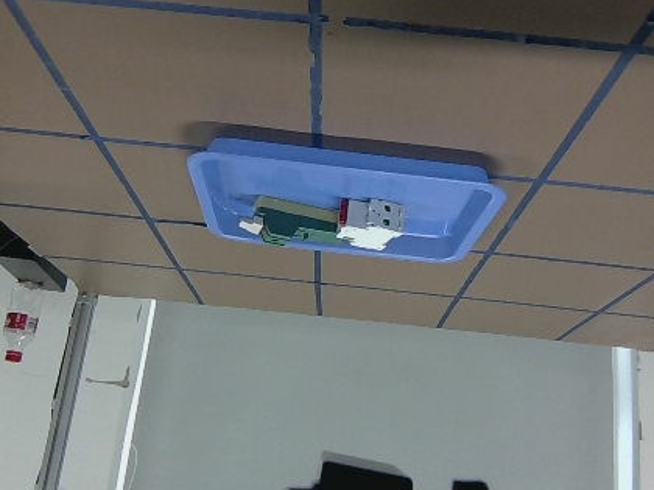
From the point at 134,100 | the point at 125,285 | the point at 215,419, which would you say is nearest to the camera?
the point at 134,100

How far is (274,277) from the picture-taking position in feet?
4.00

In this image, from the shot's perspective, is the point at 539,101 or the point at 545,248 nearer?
the point at 539,101

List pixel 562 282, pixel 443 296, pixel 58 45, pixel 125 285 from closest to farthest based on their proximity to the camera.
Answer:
pixel 58 45 → pixel 562 282 → pixel 443 296 → pixel 125 285

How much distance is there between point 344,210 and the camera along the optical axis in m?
0.86

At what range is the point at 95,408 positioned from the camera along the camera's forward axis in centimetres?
246.8

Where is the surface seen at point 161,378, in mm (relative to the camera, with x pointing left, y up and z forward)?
(566, -458, 2462)

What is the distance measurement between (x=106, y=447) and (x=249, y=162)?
1.93 meters

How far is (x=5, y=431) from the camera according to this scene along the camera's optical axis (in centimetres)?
243.3

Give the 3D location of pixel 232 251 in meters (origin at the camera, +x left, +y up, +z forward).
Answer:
(0.143, -0.010, 1.101)

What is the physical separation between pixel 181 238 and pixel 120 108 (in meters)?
0.38

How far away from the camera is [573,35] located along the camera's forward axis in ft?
1.76

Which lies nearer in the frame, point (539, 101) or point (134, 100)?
point (539, 101)

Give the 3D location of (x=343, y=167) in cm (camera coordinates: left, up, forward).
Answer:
(-1.7, 7.9, 73.8)

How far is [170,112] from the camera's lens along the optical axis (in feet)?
2.33

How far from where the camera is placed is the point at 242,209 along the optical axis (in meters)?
0.91

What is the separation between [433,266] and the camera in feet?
3.54

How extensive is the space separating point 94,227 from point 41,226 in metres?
0.09

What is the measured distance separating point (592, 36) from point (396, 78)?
0.519 feet

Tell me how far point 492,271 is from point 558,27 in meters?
0.58

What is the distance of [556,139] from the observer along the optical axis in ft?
2.25

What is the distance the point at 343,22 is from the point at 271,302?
88.1 cm

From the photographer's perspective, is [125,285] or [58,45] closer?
[58,45]
